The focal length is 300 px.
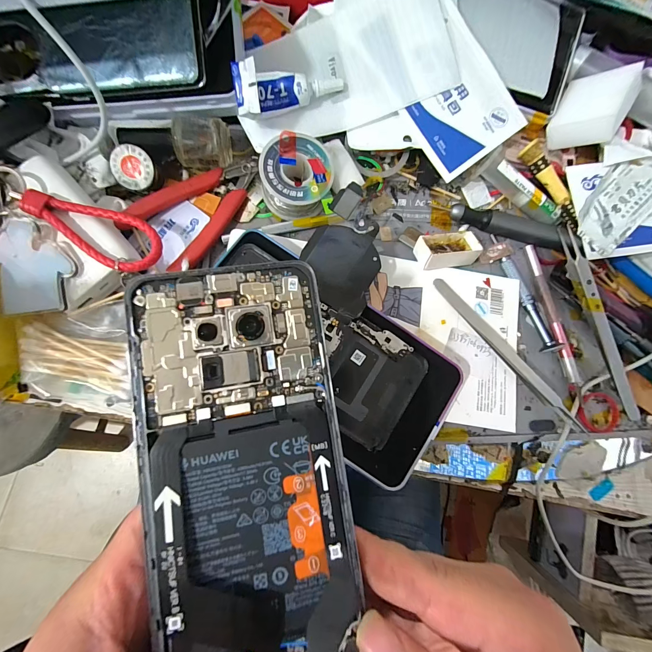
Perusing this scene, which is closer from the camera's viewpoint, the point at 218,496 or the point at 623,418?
the point at 218,496

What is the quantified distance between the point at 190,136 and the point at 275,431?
0.235 m

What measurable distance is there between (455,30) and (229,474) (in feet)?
1.146

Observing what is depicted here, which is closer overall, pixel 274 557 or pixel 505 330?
pixel 274 557

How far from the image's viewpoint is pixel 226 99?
22.7 centimetres

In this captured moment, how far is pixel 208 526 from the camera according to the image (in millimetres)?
109

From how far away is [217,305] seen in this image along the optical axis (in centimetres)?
12.0

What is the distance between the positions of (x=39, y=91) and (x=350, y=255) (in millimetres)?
257

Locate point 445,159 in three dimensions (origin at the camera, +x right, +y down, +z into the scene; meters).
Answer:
(0.099, -0.138, 0.246)

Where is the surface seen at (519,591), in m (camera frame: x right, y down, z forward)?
(0.075, 0.104, 0.116)

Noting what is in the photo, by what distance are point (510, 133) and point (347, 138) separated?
13.4 centimetres

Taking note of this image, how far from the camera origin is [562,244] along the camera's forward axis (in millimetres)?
243

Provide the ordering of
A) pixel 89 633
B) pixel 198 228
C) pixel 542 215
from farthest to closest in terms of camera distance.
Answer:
pixel 542 215, pixel 198 228, pixel 89 633

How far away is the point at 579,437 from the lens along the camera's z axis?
0.221m

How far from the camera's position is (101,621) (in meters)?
0.098

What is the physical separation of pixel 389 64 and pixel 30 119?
27.2 cm

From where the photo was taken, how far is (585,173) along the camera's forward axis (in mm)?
252

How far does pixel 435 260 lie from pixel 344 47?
187mm

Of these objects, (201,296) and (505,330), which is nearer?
(201,296)

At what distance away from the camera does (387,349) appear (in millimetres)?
211

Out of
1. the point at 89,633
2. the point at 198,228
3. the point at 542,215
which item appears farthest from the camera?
the point at 542,215

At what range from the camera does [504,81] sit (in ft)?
0.799

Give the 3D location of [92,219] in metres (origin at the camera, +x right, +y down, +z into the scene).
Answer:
(-0.167, -0.076, 0.212)
